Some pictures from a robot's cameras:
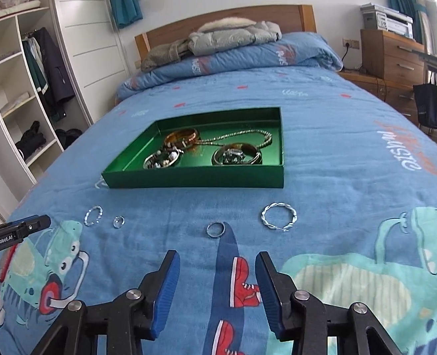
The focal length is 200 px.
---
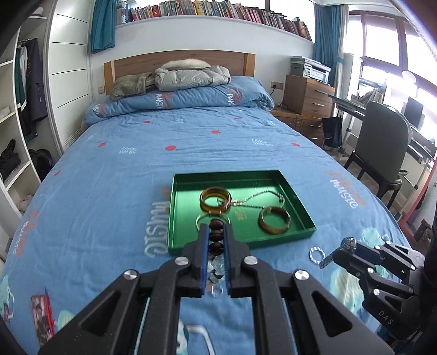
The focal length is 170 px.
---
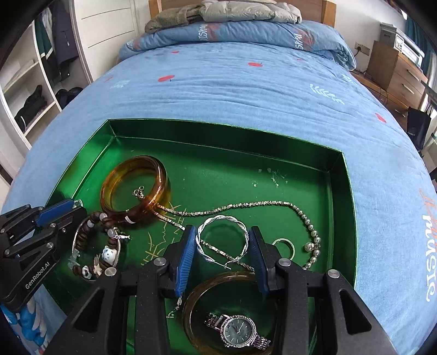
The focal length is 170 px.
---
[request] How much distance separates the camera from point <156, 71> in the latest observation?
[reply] 15.4 inches or so.
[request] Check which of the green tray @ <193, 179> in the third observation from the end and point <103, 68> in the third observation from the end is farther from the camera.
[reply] The more distant is point <103, 68> in the third observation from the end.
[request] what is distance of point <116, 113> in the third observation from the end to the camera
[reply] Roughly 36.6 inches from the viewpoint.
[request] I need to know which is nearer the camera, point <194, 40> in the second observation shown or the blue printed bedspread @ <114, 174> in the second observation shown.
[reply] It's the blue printed bedspread @ <114, 174> in the second observation shown.
